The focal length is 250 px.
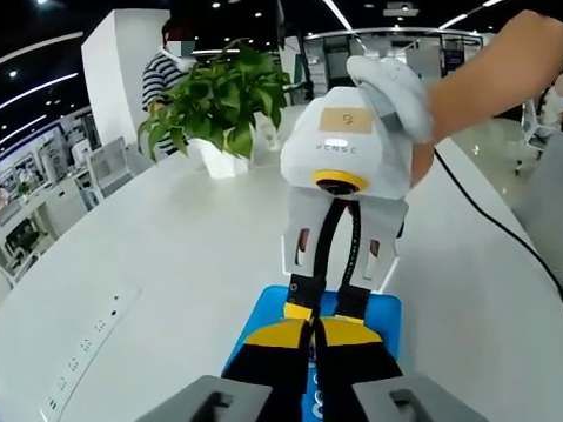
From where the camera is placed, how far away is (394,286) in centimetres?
24.8

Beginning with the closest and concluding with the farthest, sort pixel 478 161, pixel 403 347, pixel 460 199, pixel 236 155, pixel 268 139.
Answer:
1. pixel 403 347
2. pixel 460 199
3. pixel 236 155
4. pixel 268 139
5. pixel 478 161

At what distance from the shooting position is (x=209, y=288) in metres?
0.310

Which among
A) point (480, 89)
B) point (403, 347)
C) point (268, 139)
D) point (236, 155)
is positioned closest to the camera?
point (480, 89)

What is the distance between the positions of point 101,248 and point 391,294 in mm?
591

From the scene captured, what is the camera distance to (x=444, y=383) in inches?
5.37

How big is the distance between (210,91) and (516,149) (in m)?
3.506

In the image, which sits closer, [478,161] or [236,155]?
[236,155]

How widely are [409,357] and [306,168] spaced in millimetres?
190

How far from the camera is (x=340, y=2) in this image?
3682 millimetres

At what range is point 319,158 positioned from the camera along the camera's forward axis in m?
0.112

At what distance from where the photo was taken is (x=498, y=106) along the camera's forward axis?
0.457ft

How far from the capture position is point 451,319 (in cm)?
18.7

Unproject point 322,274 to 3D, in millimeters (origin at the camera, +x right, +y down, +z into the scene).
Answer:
(29, 46, 175)

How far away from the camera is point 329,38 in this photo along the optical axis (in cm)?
505.4

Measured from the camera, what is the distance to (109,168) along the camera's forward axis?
2.005 metres

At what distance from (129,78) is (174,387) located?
3.343 metres

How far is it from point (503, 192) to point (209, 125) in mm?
2215

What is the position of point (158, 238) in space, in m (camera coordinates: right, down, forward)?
(-0.250, 0.054, 0.456)

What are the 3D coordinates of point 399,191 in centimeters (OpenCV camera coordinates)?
(6.4, -1.1, 12.5)

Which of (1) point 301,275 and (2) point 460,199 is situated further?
(2) point 460,199

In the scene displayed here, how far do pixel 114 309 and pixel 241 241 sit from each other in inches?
9.47

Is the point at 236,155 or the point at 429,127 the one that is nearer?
the point at 429,127
